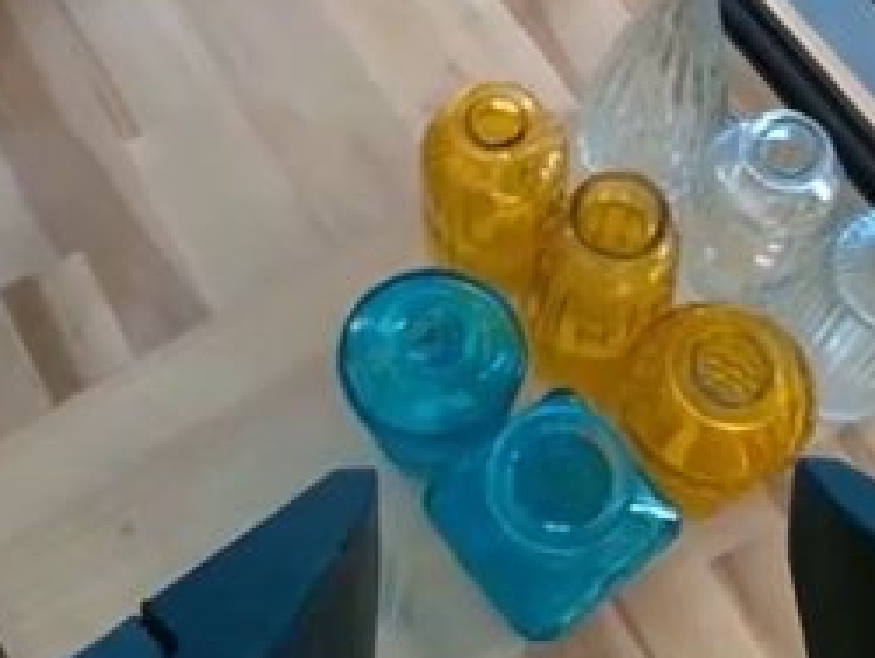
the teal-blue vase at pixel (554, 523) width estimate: 6.7cm
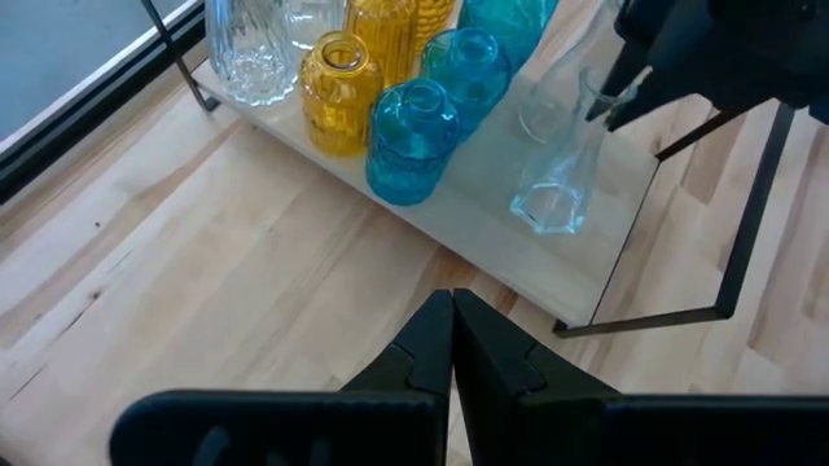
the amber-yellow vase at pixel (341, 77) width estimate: 5.5cm
